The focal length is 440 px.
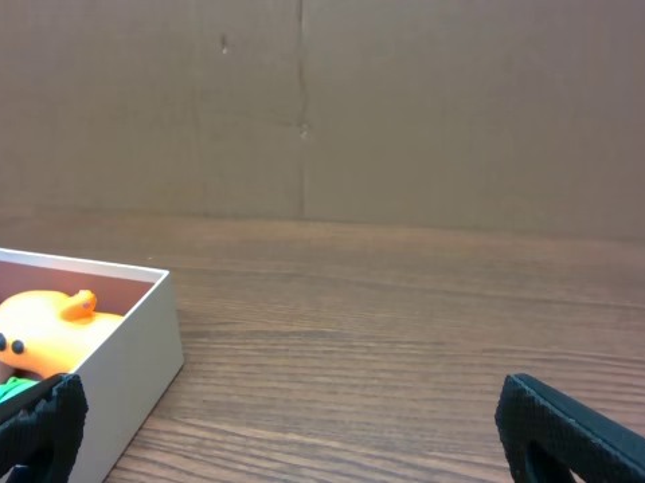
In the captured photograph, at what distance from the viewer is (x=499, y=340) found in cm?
40.7

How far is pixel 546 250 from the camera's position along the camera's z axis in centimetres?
56.9

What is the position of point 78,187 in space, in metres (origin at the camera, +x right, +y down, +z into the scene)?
(-0.383, -0.086, 0.652)

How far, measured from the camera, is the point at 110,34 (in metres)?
0.548

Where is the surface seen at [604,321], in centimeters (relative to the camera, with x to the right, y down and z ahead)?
(26.7, 7.6, 43.8)

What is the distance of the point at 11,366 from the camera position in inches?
12.18

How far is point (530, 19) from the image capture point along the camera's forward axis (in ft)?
1.652

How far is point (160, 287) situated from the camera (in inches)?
12.17

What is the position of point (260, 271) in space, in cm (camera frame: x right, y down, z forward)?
(-7.4, 3.5, 50.7)

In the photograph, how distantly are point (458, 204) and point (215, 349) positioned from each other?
387 millimetres

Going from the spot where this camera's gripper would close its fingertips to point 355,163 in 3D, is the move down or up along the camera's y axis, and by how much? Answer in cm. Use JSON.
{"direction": "up", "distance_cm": 14.1}

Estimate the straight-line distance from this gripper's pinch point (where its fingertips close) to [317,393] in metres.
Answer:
0.259

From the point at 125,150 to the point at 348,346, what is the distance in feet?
1.467

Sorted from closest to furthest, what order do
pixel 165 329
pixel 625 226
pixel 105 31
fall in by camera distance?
1. pixel 165 329
2. pixel 105 31
3. pixel 625 226

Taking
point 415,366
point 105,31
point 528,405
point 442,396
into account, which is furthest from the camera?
point 105,31

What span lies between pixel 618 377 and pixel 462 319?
125 mm

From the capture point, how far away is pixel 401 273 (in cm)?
51.1

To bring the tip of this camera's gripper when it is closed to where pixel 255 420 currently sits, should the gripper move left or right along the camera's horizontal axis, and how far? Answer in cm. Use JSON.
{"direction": "left", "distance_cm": 4.0}

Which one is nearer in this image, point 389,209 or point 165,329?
point 165,329

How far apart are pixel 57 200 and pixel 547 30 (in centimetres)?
71.8

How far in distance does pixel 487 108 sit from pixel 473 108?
0.015 meters

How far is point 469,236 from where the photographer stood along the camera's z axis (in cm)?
59.8

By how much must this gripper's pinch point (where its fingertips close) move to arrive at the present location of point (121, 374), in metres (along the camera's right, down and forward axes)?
(-0.120, 0.051, 0.174)

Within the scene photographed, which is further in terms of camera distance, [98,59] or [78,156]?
[78,156]

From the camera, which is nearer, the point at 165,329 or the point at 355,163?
the point at 165,329

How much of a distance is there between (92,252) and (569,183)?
0.619 m

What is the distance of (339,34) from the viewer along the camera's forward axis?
0.527 meters
